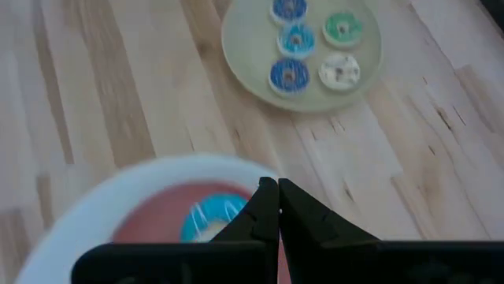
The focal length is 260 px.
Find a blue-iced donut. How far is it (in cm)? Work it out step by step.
Pixel: (296, 39)
Edge pixels: (277, 41), (314, 41)
Apparent span = 314 - 277 = 37 px
Physical span ≈ 4.6 cm
Distance = focal length × physical span / apparent span = 260 × 4.6 / 37 = 32.3 cm
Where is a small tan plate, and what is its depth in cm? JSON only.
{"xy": [250, 31], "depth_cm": 33.3}
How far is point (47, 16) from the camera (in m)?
0.343
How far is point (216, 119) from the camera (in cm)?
30.8
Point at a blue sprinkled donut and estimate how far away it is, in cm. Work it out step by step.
Pixel: (287, 12)
Edge pixels: (270, 12), (305, 12)
Apparent span = 305 - 270 = 35 px
Physical span ≈ 4.6 cm
Distance = focal length × physical span / apparent span = 260 × 4.6 / 35 = 34.2 cm
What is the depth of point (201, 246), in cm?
3.5
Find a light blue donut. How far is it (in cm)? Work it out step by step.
Pixel: (219, 207)
Edge pixels: (183, 227), (242, 197)
Apparent span = √((242 - 183)² + (227 - 197)²) = 66 px
Physical span ≈ 6.3 cm
Distance = focal length × physical span / apparent span = 260 × 6.3 / 66 = 24.8 cm
